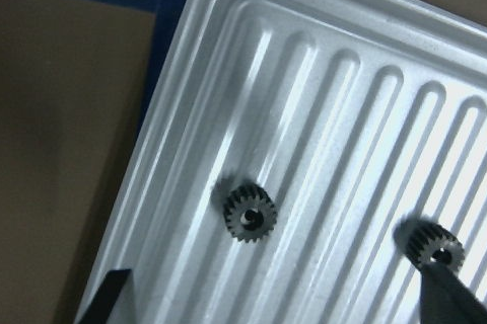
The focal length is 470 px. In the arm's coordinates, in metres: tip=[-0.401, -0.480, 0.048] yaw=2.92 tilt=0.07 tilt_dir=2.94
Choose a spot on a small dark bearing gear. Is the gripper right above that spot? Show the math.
Small dark bearing gear: at (250, 209)
Where the gripper would land: (262, 238)
Gap right in the image ~ -0.005 m
Gap up in the image ~ 0.011 m
Image right, in the arm's axes = (cos(yaw), sin(yaw)) = (cos(2.92), sin(2.92)) = (-0.976, 0.220)
Image up, in the arm's axes = (-sin(yaw), cos(yaw)) = (-0.220, -0.976)
Move = gap right * image right + gap up * image up = -0.005 * (-0.976, 0.220) + 0.011 * (-0.220, -0.976) = (0.002, -0.012) m
Target = tip + move = (-0.401, -0.480) + (0.002, -0.012) = (-0.399, -0.492) m
Distance to move = sqrt(0.002**2 + (-0.012)**2) = 0.012 m
Lined up (within 0.02 m)? 0.012 < 0.02, so yes
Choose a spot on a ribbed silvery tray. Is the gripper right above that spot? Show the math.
Ribbed silvery tray: at (317, 85)
Where the gripper would land: (262, 238)
Gap right in the image ~ 0.025 m
Gap up in the image ~ 0.062 m
Image right, in the arm's axes = (cos(yaw), sin(yaw)) = (cos(2.92), sin(2.92)) = (-0.976, 0.220)
Image up, in the arm's axes = (-sin(yaw), cos(yaw)) = (-0.220, -0.976)
Move = gap right * image right + gap up * image up = 0.025 * (-0.976, 0.220) + 0.062 * (-0.220, -0.976) = (-0.038, -0.055) m
Target = tip + move = (-0.401, -0.480) + (-0.038, -0.055) = (-0.439, -0.535) m
Distance to move = sqrt((-0.038)**2 + (-0.055)**2) = 0.067 m
Lined up (within 0.02 m)? 0.067 >= 0.02, so no
